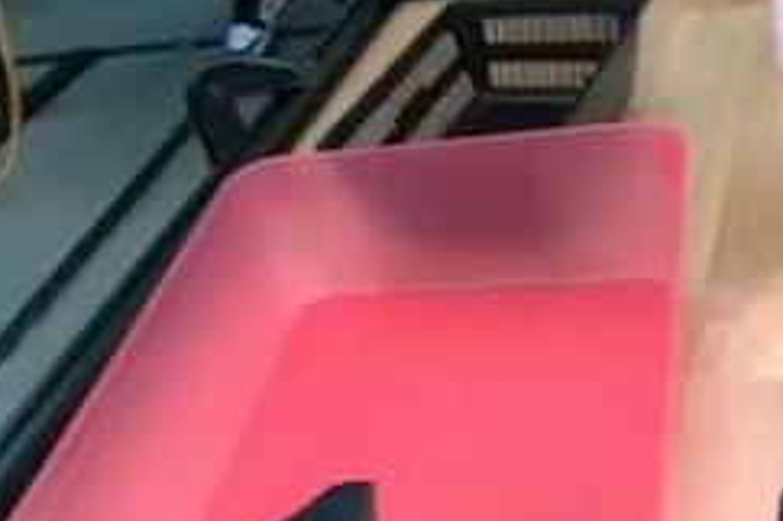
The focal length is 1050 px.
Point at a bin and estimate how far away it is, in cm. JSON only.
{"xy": [448, 438], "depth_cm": 38.6}
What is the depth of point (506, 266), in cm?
44.1
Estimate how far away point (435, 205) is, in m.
0.433
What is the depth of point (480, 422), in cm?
38.8
